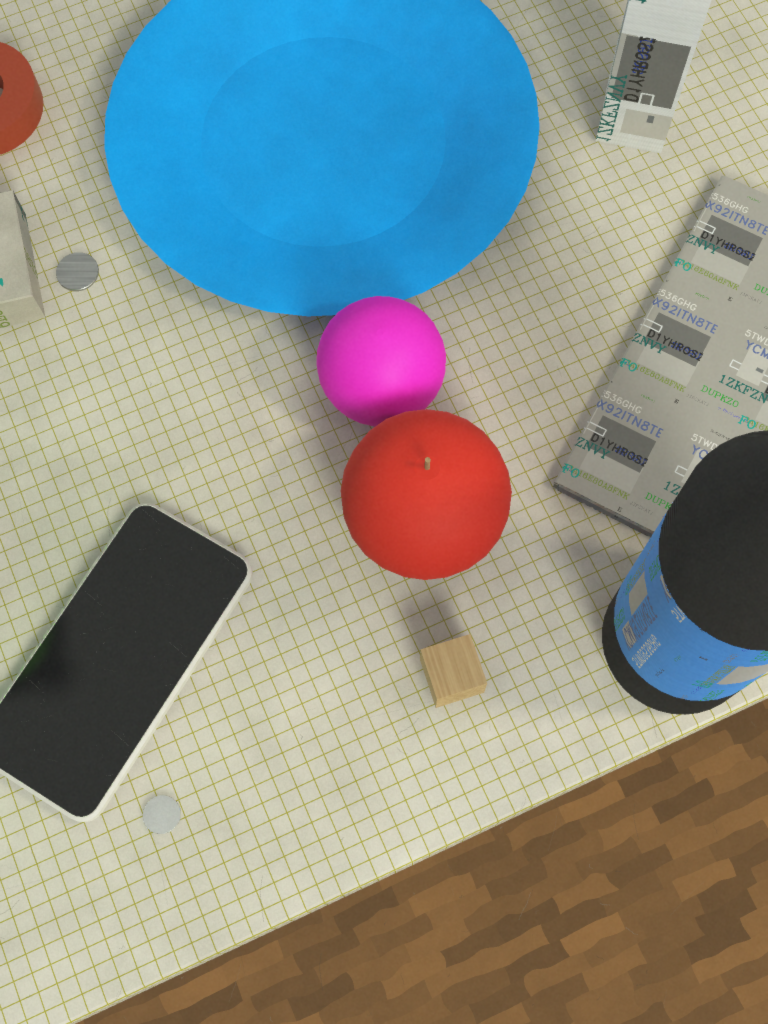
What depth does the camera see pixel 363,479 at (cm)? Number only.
59.1
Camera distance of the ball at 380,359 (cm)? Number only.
61.3
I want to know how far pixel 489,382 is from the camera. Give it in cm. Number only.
67.8
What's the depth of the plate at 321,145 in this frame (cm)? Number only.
72.2
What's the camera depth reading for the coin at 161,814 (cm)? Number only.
60.7
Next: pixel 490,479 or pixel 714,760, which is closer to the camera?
pixel 490,479
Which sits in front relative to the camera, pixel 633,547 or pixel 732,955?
pixel 633,547
